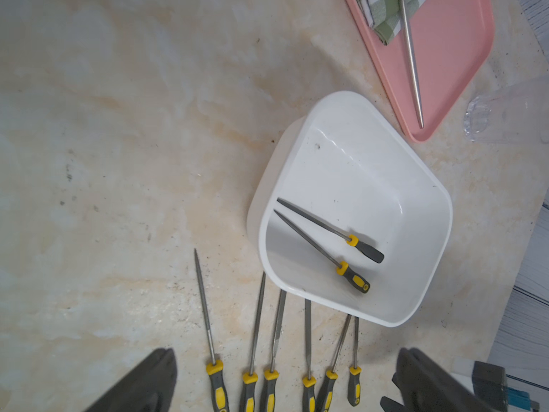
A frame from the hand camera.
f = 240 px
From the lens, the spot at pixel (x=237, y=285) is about 0.243 m away.
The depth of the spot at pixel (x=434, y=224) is 0.293 m.
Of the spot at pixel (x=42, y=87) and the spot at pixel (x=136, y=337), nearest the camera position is the spot at pixel (x=42, y=87).
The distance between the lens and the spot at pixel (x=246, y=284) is 0.248 m.
